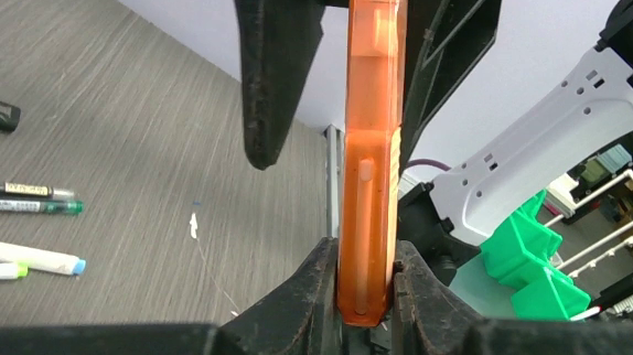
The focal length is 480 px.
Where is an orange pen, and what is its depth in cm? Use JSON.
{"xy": [373, 132], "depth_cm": 10.5}
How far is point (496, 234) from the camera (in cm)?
79.9
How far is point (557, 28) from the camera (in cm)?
67.0
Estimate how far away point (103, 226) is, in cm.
36.4
